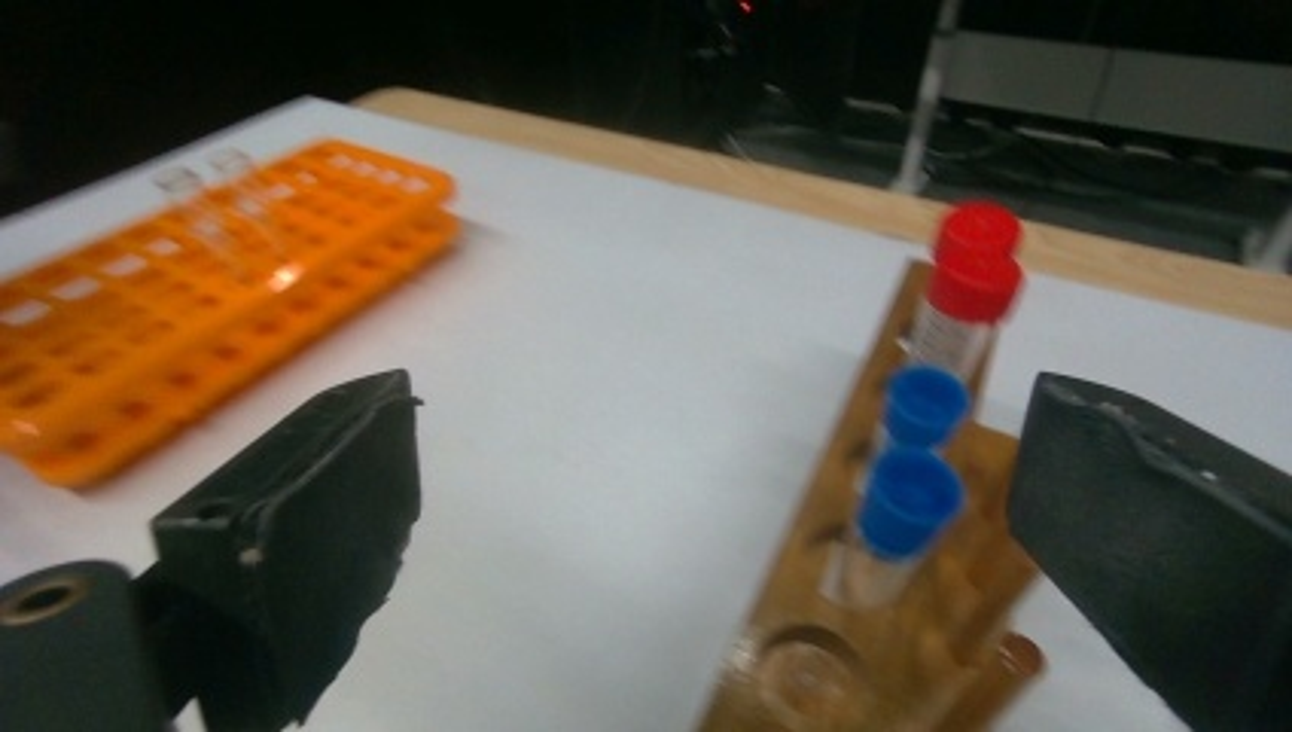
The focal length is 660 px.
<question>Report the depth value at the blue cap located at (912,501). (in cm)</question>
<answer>~11.9 cm.</answer>
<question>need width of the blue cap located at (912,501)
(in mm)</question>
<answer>~20 mm.</answer>
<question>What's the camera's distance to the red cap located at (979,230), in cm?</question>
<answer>~16.9 cm.</answer>
